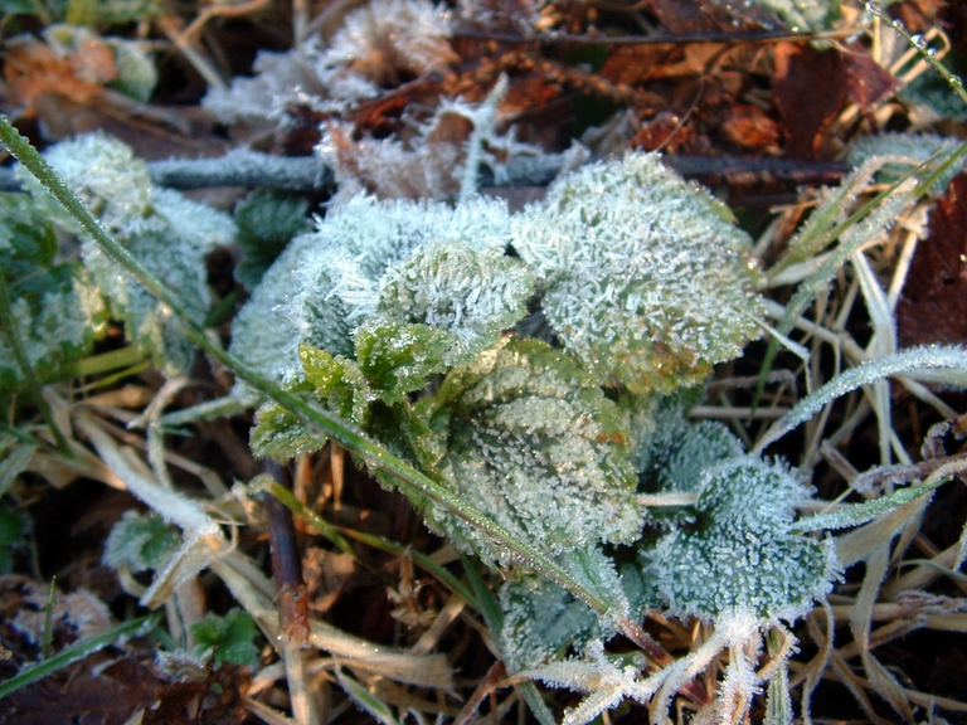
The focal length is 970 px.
Which is nearer to the camera, would you say: the fallen leaf @ column 808, row 95 or the brown twig @ column 286, row 563?

brown twig

Any idea how wide the brown twig @ column 286, row 563 is (millimeters)?

4

